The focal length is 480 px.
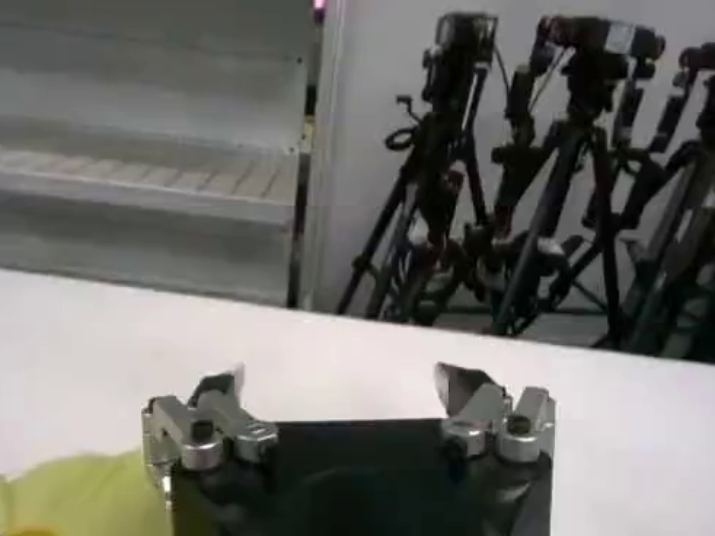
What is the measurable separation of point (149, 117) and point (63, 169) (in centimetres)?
32.5

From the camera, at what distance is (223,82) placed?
1.084m

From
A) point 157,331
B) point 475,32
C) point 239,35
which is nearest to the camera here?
point 157,331

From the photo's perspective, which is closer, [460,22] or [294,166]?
[460,22]

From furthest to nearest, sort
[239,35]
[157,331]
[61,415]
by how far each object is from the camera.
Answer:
[239,35], [157,331], [61,415]

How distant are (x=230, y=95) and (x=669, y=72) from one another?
111.2 centimetres

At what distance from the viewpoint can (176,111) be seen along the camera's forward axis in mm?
1109

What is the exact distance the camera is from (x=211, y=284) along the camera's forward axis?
1253mm

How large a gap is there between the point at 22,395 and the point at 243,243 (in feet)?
3.180

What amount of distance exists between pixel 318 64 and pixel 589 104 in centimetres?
55.5

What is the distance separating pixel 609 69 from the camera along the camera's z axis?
88.3 centimetres

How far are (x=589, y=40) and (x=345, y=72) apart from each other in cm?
56.2

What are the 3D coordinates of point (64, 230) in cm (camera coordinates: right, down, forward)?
(-74.7, -9.5, 118.6)

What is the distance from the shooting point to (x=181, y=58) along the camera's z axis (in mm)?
1064

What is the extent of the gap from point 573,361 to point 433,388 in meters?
0.126

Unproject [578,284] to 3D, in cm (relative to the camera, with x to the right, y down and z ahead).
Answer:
(54.1, 4.2, 120.8)

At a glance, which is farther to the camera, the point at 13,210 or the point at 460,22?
the point at 13,210

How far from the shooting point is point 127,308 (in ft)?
1.131

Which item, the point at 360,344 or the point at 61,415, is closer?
the point at 61,415

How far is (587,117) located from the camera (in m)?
0.934

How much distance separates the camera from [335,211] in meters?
1.341

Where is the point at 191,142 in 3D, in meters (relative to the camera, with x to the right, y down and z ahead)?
(-0.395, -0.298, 1.129)

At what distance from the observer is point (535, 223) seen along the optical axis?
980mm
